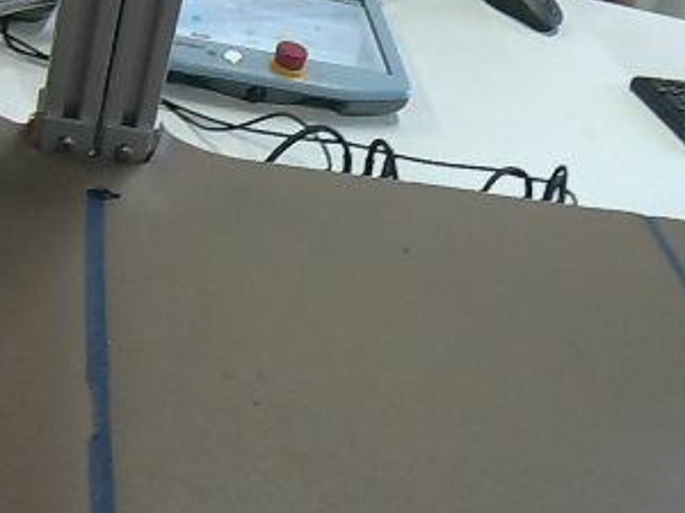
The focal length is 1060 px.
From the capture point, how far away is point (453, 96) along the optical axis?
1083 millimetres

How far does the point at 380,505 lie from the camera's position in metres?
0.486

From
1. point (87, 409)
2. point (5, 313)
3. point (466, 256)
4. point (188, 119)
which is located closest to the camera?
point (87, 409)

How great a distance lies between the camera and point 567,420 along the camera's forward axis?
570 mm

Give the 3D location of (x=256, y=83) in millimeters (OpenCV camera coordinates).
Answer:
(-74, -151, 933)

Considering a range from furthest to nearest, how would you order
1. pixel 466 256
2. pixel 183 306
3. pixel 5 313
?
pixel 466 256 → pixel 183 306 → pixel 5 313

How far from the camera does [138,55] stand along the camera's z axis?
0.592 metres

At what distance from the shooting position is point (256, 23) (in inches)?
39.92

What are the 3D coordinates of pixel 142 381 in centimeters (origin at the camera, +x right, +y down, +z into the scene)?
(-9.3, 5.9, 50.6)

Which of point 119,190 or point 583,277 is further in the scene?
point 583,277

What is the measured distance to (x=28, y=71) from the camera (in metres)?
0.878

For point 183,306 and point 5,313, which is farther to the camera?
point 183,306

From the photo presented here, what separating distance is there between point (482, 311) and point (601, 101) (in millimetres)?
629

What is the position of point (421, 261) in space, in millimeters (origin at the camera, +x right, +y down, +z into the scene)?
(48, 3, 650)

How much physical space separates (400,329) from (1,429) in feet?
0.727

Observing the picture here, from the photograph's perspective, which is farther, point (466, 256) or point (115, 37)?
point (466, 256)

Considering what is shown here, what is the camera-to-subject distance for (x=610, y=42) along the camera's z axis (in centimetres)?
134.6

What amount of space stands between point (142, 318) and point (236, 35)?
0.501m

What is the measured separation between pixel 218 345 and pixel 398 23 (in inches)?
28.61

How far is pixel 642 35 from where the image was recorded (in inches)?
55.34

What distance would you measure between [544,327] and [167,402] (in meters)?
0.243

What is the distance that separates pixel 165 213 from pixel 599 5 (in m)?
0.997

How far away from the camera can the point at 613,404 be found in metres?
0.592
